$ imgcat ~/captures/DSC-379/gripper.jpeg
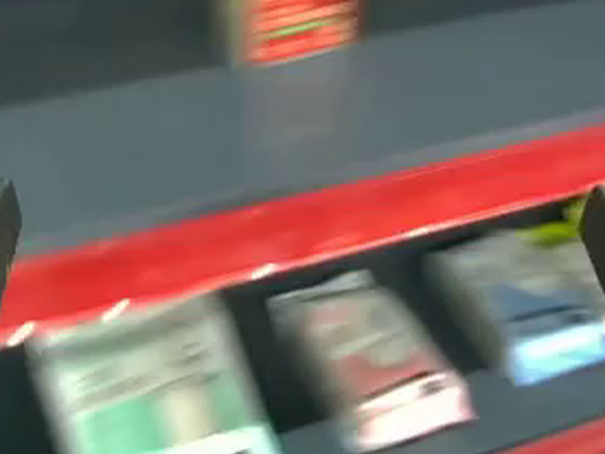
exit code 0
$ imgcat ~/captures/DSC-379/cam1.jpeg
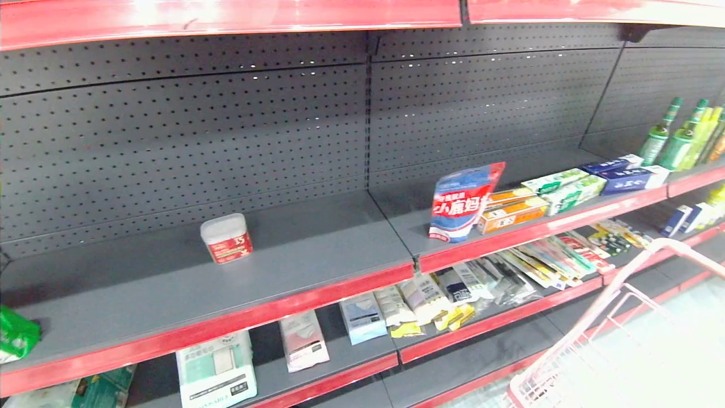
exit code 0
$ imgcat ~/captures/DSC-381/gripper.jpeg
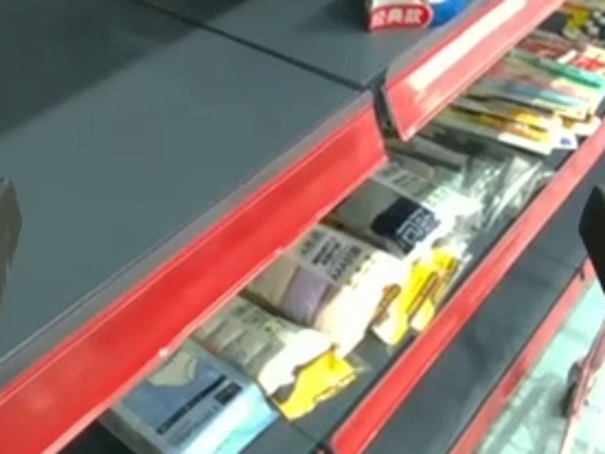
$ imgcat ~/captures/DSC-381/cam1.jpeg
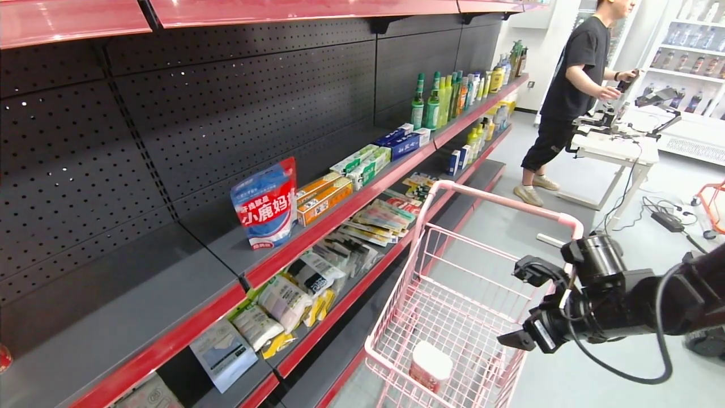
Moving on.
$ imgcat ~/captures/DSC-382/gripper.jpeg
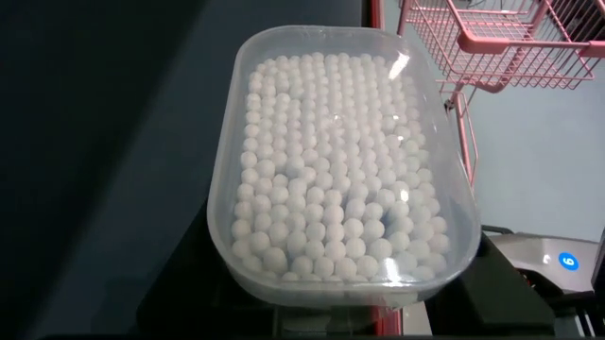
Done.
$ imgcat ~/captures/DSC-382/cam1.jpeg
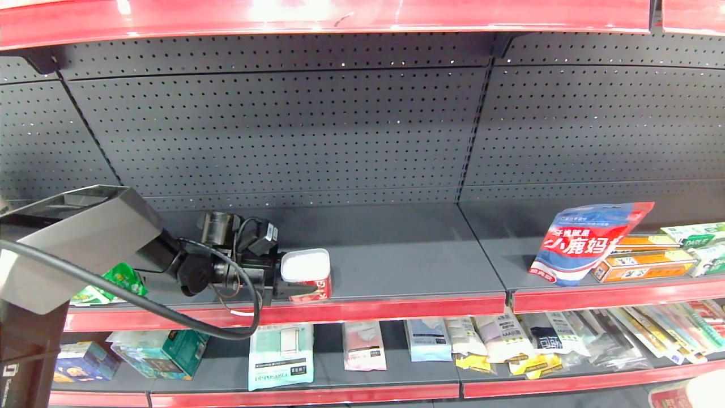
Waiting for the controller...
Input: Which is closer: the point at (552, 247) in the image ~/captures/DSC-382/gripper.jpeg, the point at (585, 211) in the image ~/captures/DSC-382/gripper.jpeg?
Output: The point at (552, 247) in the image ~/captures/DSC-382/gripper.jpeg
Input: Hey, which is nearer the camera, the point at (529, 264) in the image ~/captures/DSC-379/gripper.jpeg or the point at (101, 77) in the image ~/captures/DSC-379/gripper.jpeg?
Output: The point at (101, 77) in the image ~/captures/DSC-379/gripper.jpeg
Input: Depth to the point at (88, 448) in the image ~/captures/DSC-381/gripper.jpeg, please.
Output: ~727 mm
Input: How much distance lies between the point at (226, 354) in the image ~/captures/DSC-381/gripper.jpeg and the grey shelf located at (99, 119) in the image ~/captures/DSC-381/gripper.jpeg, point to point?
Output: ~400 mm
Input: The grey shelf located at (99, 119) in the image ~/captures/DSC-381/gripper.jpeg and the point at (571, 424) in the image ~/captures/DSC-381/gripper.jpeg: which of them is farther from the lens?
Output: The point at (571, 424) in the image ~/captures/DSC-381/gripper.jpeg
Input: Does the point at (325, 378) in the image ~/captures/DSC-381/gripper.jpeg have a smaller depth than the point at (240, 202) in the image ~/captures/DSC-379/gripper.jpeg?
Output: No
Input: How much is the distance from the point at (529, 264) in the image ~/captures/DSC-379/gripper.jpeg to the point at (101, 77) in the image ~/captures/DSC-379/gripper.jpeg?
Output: ~594 mm
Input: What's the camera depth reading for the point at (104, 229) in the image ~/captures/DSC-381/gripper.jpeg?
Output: ~356 mm
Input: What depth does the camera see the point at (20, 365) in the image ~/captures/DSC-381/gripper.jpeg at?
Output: ~296 mm
